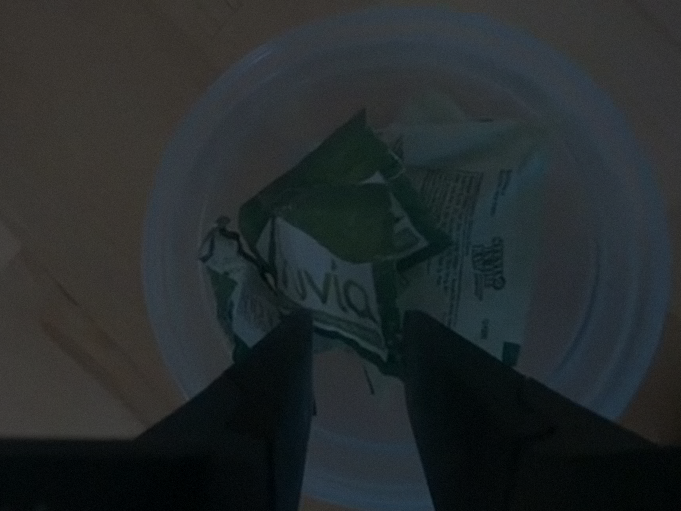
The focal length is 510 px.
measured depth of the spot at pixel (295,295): 0.113 metres.
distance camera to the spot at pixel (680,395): 0.154 metres.
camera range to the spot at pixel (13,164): 0.168 metres.
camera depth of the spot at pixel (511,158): 0.116 metres.
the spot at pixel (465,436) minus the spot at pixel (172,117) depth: -0.084 metres.
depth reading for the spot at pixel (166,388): 0.176 metres.
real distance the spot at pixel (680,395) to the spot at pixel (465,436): 0.114 metres.
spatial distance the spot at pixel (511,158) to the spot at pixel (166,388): 0.134 metres.
